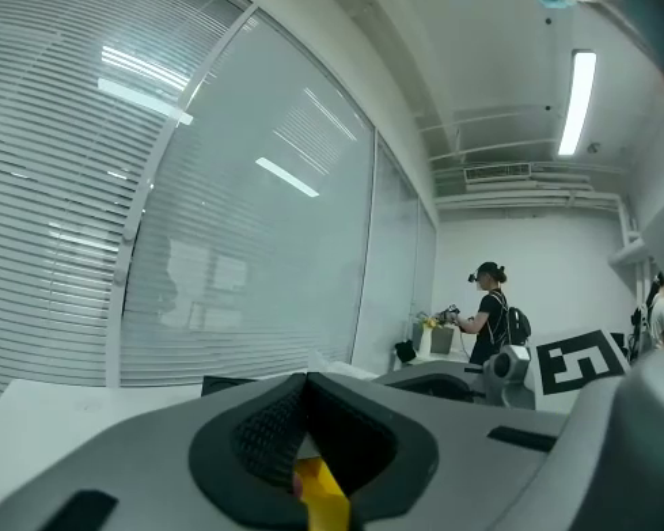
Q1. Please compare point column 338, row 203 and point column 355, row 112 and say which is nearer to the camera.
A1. When point column 338, row 203 and point column 355, row 112 are compared by distance to the camera, the closer is point column 338, row 203.

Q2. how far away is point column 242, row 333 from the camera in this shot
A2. Point column 242, row 333 sits 0.587 m from the camera.

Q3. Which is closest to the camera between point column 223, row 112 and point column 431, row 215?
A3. Looking at point column 223, row 112 and point column 431, row 215, the camera sits closer to point column 223, row 112.

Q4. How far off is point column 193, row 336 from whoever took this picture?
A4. The depth of point column 193, row 336 is 0.461 m.

